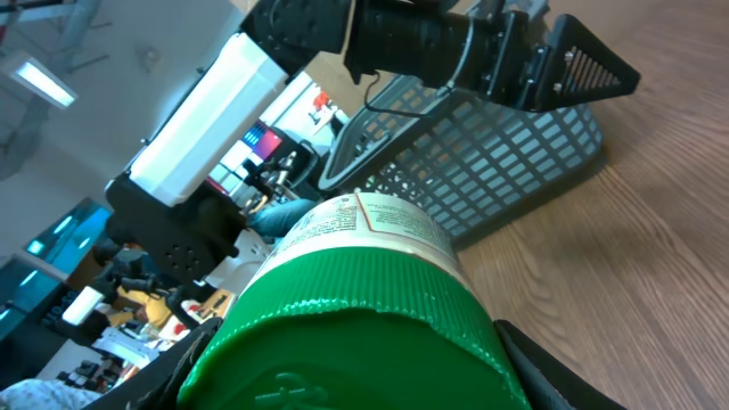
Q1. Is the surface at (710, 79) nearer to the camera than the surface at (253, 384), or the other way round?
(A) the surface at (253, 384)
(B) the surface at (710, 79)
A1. A

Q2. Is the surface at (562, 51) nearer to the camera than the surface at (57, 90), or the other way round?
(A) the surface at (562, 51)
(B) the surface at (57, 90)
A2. A

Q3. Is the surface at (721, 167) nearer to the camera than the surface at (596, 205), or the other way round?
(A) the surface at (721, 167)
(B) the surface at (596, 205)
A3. A

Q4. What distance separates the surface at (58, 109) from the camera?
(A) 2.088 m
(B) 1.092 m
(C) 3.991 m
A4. C

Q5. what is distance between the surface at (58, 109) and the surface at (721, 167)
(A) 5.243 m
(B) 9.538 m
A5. A

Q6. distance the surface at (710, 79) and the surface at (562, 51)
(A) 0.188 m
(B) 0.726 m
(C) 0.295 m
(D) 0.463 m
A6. D

